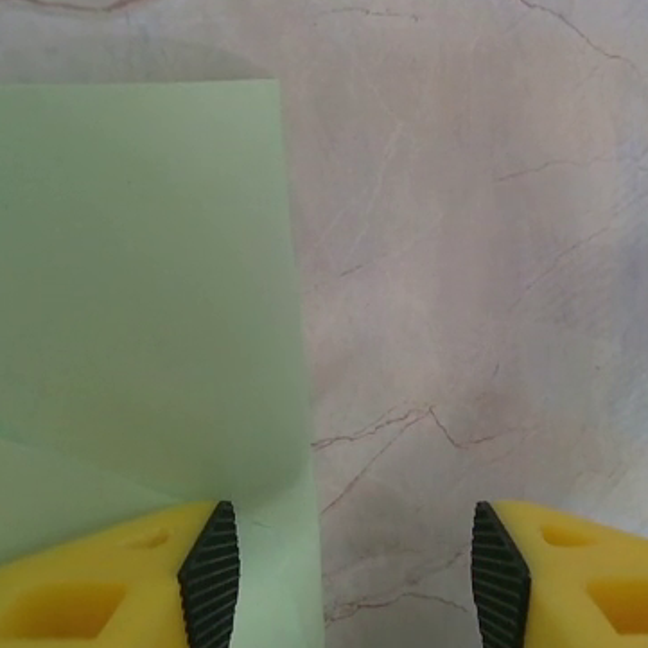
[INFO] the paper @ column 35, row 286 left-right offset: left 3.4 centimeters
